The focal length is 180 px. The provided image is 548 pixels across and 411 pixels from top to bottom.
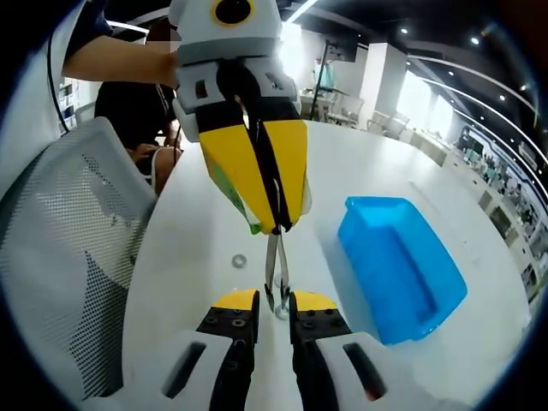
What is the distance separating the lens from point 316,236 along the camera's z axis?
216 millimetres

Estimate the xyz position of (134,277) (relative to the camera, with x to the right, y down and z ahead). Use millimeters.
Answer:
(-147, 72, 136)

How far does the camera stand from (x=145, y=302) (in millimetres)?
121

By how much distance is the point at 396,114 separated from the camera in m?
2.084

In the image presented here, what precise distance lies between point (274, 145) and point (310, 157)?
0.332 meters

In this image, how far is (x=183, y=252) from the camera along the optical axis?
17.4 cm

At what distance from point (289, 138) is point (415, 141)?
10.281 feet

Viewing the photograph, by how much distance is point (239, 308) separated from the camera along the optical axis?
0.270 feet

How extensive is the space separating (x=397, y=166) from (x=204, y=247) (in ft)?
1.885

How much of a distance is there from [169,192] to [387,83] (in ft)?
14.178

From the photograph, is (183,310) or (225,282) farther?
(225,282)

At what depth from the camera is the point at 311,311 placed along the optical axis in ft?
0.265

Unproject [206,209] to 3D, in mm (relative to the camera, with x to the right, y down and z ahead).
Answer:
(-92, 1, 229)

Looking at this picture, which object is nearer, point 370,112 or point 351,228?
point 351,228

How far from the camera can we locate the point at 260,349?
11.3 centimetres

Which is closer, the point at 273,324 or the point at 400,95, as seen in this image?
the point at 273,324

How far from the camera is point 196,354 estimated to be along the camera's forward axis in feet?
0.148
